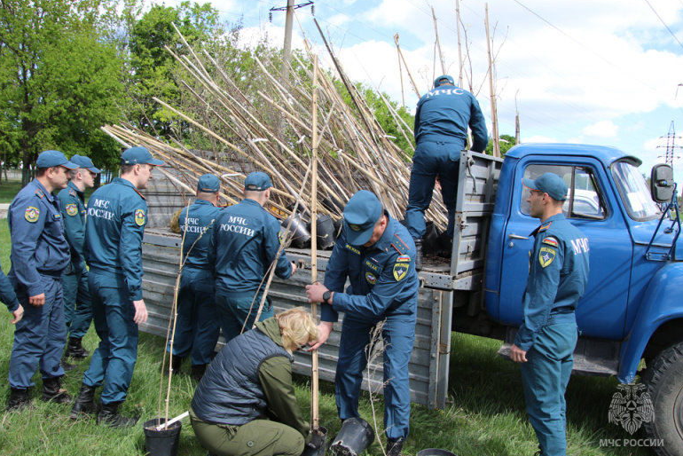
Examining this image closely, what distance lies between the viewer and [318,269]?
4.10 meters

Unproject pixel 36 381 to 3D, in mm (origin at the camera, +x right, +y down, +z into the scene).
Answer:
(-2650, 1339, 4316)

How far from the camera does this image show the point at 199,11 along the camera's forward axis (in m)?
29.2

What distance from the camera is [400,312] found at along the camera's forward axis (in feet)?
10.5

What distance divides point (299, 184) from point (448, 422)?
312 centimetres

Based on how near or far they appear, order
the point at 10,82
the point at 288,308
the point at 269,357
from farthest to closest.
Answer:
the point at 10,82, the point at 288,308, the point at 269,357

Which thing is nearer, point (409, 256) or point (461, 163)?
point (409, 256)

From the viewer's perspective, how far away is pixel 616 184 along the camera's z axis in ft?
11.8

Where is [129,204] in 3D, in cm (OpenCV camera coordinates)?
(-153, -17, 358)

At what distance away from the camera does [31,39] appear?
72.2 feet

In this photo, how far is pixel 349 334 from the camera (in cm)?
340

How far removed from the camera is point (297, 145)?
20.6ft

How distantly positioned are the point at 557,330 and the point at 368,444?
141 cm

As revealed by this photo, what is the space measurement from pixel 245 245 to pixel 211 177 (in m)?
1.16

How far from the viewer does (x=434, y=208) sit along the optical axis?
17.7 feet

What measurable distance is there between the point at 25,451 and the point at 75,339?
203cm

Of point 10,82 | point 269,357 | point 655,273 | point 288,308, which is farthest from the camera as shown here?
point 10,82

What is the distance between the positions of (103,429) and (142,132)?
4.20 m

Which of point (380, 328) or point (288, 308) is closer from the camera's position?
point (380, 328)

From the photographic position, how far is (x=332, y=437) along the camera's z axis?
140 inches

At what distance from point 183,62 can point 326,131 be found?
2.07 m

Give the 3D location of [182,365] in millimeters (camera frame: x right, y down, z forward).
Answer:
(-1582, 1370, 4923)
